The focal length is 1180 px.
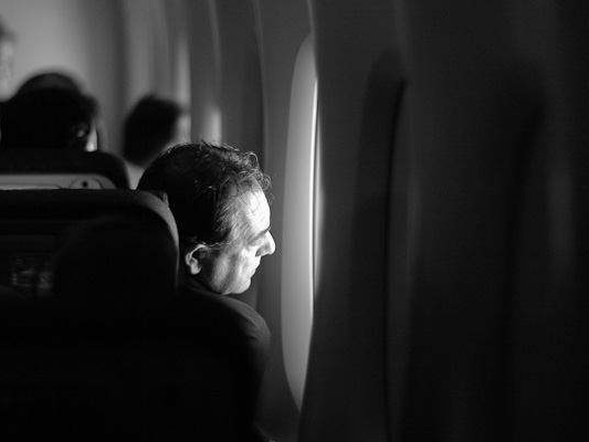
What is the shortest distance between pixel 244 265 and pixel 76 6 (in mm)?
10912

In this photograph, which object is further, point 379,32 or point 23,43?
point 23,43

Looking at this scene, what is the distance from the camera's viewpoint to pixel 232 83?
4633 mm

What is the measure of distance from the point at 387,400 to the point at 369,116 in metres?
0.65

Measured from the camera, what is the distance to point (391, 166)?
8.77 ft

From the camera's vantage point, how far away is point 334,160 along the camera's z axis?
9.24ft

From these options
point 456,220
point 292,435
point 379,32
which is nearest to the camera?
point 456,220

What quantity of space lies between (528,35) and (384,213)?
1.00 m

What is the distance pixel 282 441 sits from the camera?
3.54 m

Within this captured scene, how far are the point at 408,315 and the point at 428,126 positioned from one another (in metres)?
0.37

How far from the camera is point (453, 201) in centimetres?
204

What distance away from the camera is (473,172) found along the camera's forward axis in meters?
1.96

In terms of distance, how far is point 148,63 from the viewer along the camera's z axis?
38.6 ft

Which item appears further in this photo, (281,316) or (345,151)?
(281,316)

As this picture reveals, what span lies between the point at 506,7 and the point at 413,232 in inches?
21.0

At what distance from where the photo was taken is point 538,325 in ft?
5.91

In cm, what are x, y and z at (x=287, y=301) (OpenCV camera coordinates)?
(-2, 26, 375)

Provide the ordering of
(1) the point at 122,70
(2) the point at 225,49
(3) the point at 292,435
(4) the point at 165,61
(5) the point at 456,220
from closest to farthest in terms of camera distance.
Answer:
(5) the point at 456,220 < (3) the point at 292,435 < (2) the point at 225,49 < (4) the point at 165,61 < (1) the point at 122,70

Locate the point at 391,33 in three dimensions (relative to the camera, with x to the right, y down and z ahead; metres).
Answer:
(0.20, -0.39, 2.47)

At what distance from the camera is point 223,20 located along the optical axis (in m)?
4.96

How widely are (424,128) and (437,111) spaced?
0.07 metres

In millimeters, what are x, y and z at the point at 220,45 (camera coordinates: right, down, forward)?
(-312, -737, 4952)

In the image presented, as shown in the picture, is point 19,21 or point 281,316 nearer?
point 281,316
